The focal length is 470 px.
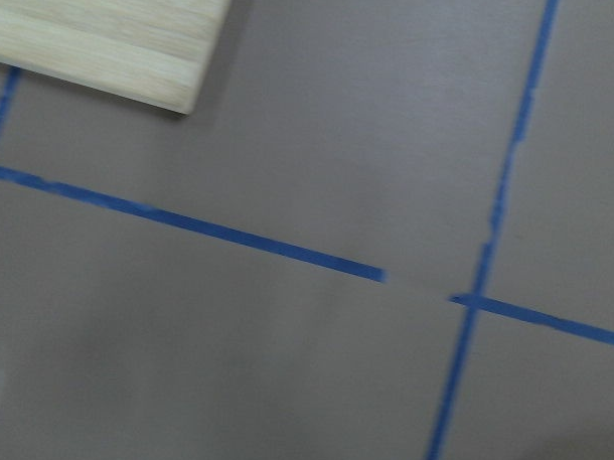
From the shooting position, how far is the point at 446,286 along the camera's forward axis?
0.358m

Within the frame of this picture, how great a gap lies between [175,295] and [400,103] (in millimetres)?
231

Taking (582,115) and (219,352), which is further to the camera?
(582,115)

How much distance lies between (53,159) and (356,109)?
239 millimetres

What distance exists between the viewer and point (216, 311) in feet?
1.154

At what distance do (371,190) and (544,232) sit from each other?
0.456 feet

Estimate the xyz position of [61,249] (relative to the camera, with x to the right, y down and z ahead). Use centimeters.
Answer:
(-18.5, 1.4, 35.4)

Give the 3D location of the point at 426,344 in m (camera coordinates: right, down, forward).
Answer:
(0.091, 0.087, 0.353)

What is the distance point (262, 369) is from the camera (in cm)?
34.9

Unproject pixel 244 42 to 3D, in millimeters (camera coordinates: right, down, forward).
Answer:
(-50, -150, 374)

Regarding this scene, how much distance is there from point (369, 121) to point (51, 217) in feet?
0.841

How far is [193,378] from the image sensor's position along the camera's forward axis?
347 millimetres

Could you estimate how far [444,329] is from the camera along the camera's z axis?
0.355 metres

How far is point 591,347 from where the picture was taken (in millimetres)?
356

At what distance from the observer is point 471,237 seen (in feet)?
1.188

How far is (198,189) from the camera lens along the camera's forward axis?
36.0 centimetres

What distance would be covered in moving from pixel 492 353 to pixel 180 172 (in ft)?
0.909

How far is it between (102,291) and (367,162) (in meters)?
0.225

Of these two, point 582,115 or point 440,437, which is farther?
point 582,115

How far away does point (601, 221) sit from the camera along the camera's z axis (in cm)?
36.5

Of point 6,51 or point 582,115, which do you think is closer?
point 6,51
